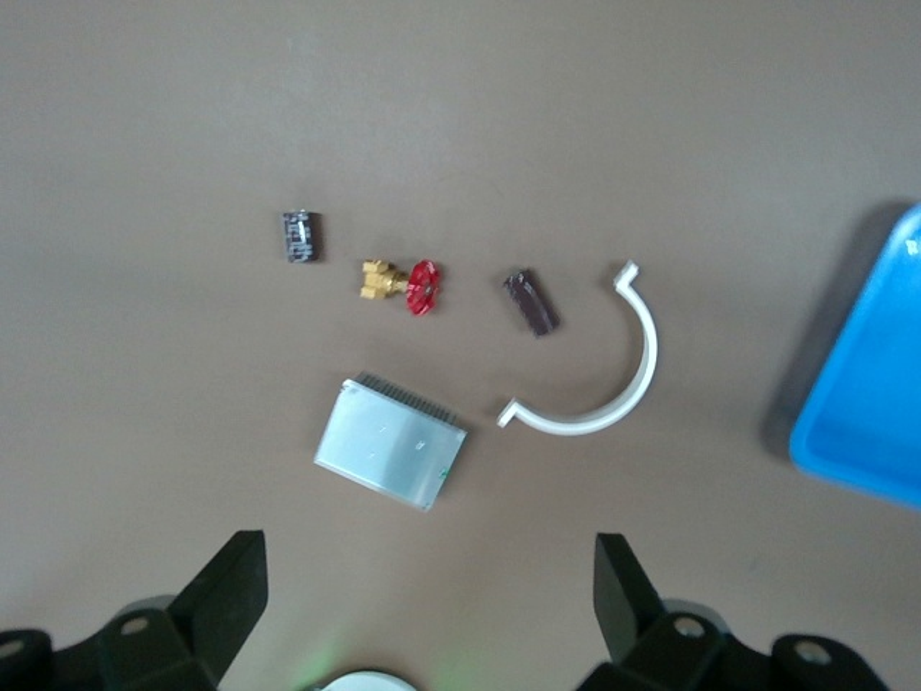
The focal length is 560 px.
<question>Vertical misalignment, gripper frame, to the small dark electrolytic capacitor located at column 300, row 238: how much and which way, in m?</question>
<answer>Up by 0.137 metres</answer>
<question>Is the tool tip left of the small dark electrolytic capacitor located at column 300, row 238? Write 1 for yes and 0 for no.</question>
<answer>0</answer>
<question>Would a 0.65 metres advance of the TCP along its approach vector fall short of the small dark electrolytic capacitor located at column 300, row 238? Write 1 for yes and 0 for no.</question>
<answer>0</answer>
